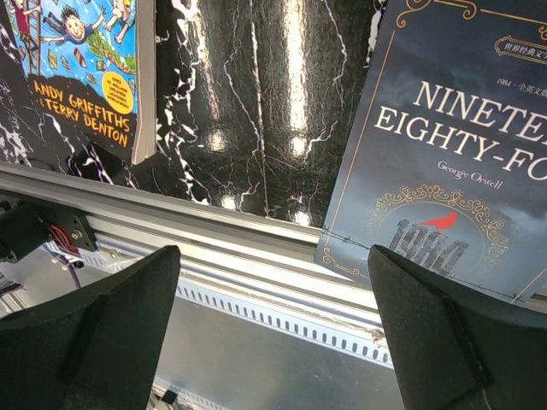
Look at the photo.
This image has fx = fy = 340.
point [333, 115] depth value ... 22.5 cm
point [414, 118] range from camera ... 18.8 cm
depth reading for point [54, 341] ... 6.6 cm
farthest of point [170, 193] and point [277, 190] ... Point [170, 193]
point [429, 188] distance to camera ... 20.7 cm
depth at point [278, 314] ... 38.4 cm
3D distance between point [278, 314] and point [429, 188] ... 24.1 cm
